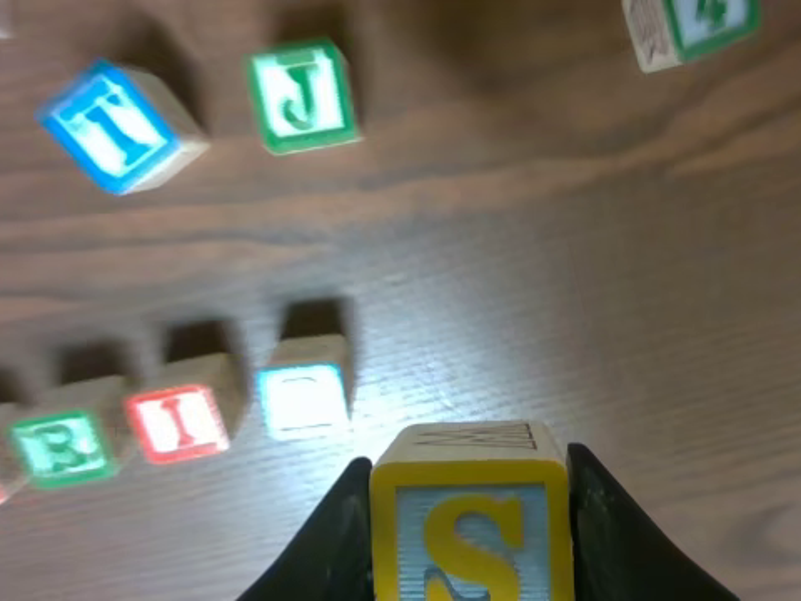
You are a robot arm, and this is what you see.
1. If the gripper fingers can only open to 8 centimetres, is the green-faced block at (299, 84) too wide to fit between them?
Nope
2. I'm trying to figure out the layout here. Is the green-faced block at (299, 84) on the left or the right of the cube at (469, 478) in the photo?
Left
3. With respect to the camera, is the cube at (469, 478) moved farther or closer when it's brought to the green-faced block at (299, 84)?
Farther
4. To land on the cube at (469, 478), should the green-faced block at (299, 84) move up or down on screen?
Down
